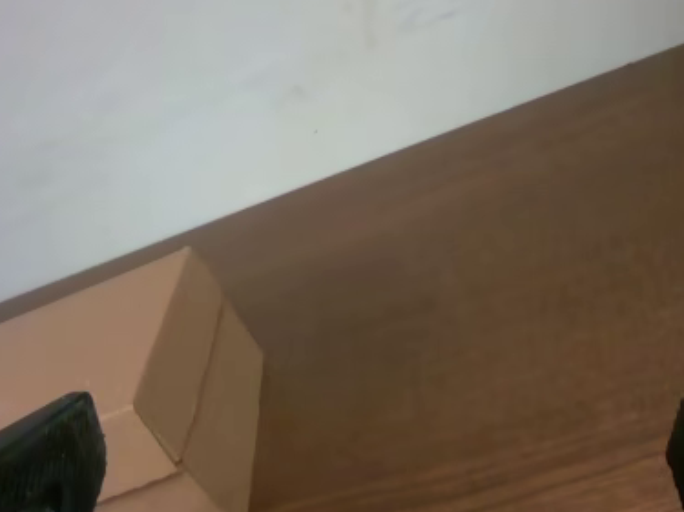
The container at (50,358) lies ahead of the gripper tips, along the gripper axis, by 6.9 in.
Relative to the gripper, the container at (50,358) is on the left.
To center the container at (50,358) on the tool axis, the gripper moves 7.1 in left and 5.1 in down.
